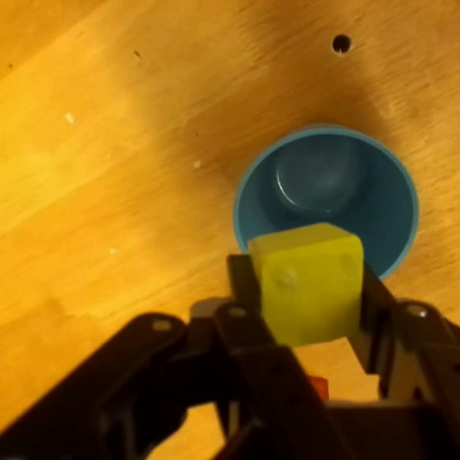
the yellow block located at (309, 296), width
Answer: 29 millimeters
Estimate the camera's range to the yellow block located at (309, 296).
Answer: 144 millimeters
